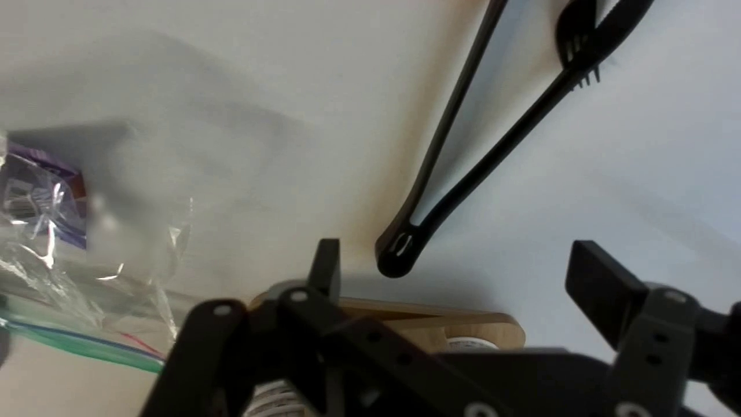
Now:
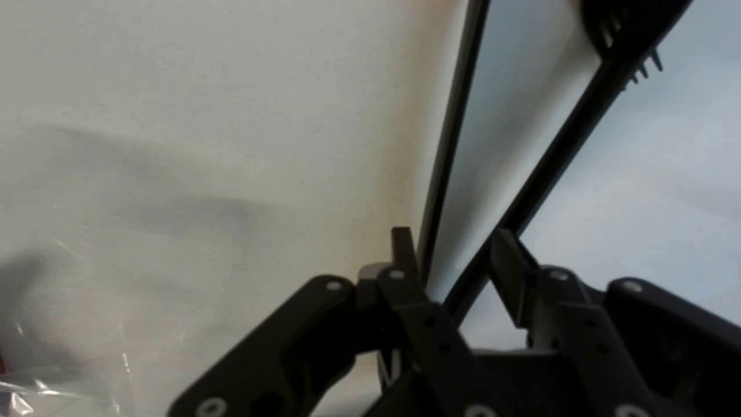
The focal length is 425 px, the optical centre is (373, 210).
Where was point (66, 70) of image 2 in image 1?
out of view
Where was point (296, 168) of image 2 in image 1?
[321, 99]
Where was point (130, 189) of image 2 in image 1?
[204, 89]
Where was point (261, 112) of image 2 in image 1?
[307, 55]
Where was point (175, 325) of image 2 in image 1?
[213, 194]
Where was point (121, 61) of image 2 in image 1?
out of view
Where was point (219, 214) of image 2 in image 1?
[261, 120]
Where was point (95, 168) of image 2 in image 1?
[183, 69]
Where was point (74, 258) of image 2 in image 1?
[154, 130]
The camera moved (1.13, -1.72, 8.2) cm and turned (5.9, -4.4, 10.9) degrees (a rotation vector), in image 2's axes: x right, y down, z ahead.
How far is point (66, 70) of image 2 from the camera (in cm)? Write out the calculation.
In image 1: out of view, so can't triangulate
Depth by eye ≈ 15.1 cm
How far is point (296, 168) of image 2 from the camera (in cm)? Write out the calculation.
In image 1: (321, 99)
Lens distortion: small
Without the rotation = (321, 99) rotated by (-5.9, 4.4, -10.9) degrees = (339, 153)
Shift in x = 339 - 296 = 43 px
Pixels from centre = 339 - 373 = -34 px
Depth = (focal length · move right - pixels from centre · move ahead) / shift = (425 · 1.13 - (-34) · 8.2) / 43 = (480.25 - (-278.8)) / 43 = 759.05 / 43 = 17.7 cm
